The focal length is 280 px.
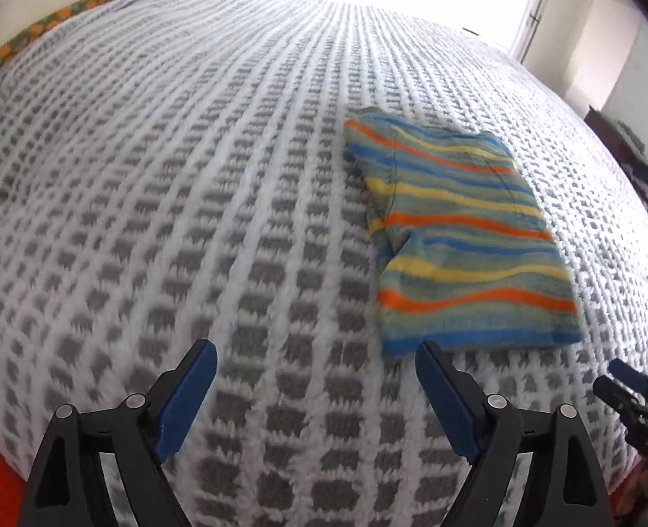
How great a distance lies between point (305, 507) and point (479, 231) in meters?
0.24

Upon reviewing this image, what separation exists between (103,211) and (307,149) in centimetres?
20.2

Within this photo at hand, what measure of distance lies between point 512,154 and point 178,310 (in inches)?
17.42

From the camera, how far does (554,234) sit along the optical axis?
0.25 metres

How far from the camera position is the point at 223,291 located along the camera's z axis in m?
0.17

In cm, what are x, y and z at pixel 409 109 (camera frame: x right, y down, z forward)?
(12.1, -21.5, 33.7)

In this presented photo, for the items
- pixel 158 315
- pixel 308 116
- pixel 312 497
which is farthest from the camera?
pixel 308 116

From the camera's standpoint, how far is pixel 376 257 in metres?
0.20

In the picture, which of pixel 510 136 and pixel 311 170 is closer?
pixel 311 170

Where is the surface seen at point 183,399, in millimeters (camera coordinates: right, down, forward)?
(-46, 44, 75)

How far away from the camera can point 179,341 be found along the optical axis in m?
0.15

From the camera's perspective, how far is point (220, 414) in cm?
12.8

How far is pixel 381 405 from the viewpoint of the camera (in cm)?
14.4

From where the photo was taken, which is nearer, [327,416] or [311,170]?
[327,416]

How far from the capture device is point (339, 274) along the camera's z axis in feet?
0.62

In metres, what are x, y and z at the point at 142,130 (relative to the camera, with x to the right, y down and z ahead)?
(-0.209, -0.157, 0.249)

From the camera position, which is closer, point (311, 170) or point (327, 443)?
point (327, 443)

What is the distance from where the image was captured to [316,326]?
16.7cm

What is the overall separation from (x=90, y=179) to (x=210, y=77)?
0.24m

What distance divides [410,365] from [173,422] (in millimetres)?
137

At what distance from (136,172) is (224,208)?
0.11 m

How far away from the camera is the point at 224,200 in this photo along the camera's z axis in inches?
8.38

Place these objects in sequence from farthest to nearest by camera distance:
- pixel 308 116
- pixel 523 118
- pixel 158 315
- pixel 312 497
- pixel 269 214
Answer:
pixel 523 118, pixel 308 116, pixel 269 214, pixel 158 315, pixel 312 497
